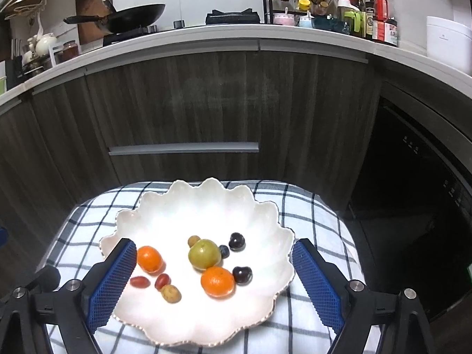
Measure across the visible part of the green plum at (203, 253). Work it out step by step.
Real span ≈ 4.7 cm
Endpoints: (188, 259), (219, 249)
Span in pixels = √((219 - 188)² + (259 - 249)²) = 33 px
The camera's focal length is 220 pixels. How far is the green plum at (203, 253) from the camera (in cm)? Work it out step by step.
Distance = focal length · real span / span in pixels = 220 · 4.7 / 33 = 31.3 cm
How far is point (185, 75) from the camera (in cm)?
58.8
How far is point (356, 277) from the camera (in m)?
0.259
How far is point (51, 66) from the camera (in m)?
0.874
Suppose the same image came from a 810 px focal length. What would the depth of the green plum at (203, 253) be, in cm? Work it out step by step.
Distance = focal length · real span / span in pixels = 810 · 4.7 / 33 = 115.4 cm
